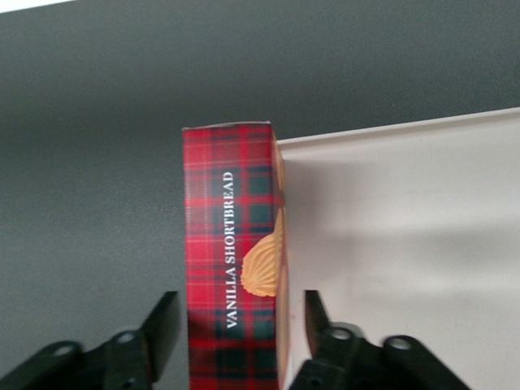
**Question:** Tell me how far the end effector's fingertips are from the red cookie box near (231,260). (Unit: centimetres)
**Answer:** Around 4.0 cm to the red cookie box near (231,260).

